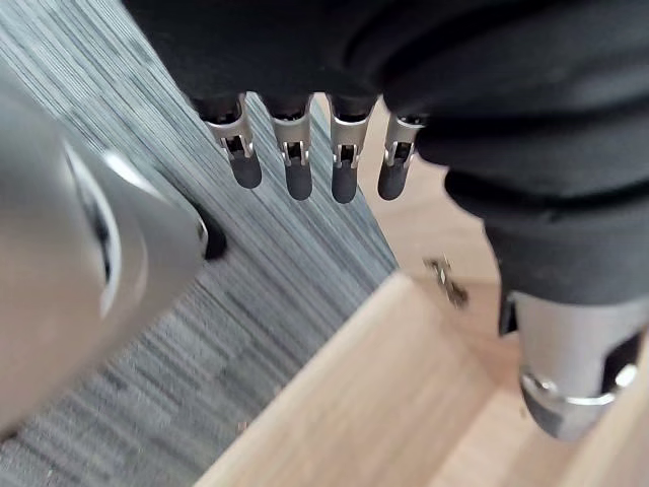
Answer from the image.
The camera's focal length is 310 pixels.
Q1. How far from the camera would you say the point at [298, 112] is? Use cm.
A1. ~12.1 cm

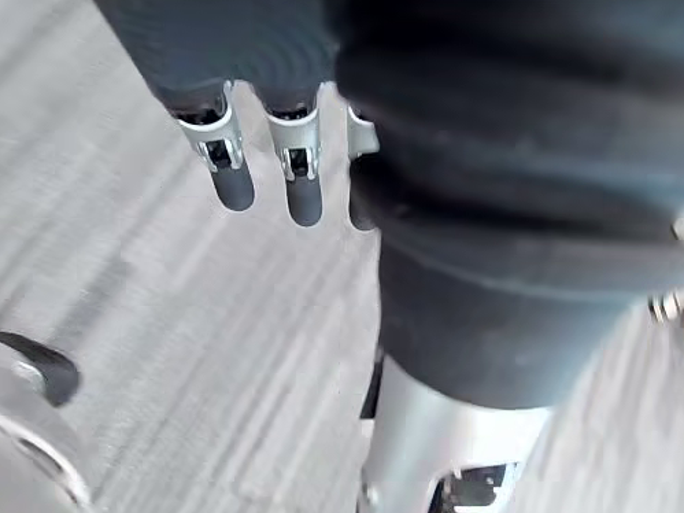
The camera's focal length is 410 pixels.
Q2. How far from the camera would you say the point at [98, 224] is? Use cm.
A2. ~55.0 cm

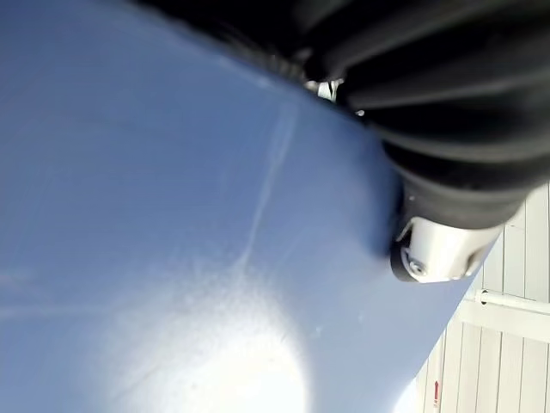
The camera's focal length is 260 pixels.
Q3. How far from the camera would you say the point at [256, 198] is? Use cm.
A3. ~7.7 cm

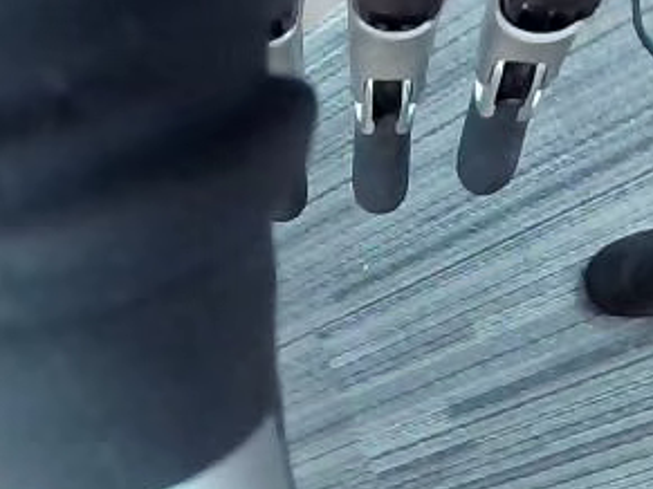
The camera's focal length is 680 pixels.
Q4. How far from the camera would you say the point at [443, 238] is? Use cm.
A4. ~62.3 cm

